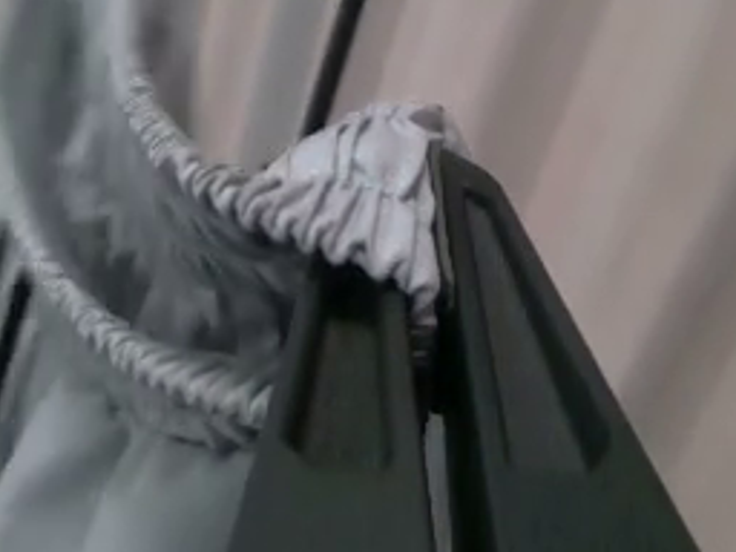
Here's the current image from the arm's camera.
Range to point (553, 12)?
~1.46 m.
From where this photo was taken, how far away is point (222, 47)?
~2.01 m.
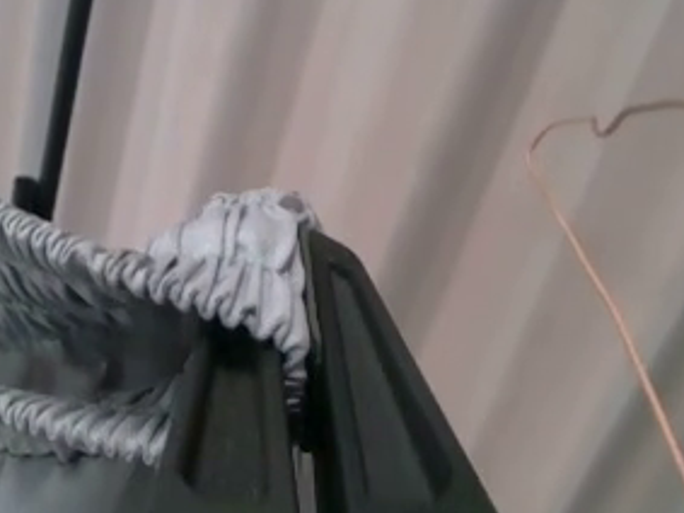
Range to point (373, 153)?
~1.38 m.
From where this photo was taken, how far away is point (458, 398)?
~1.37 m.
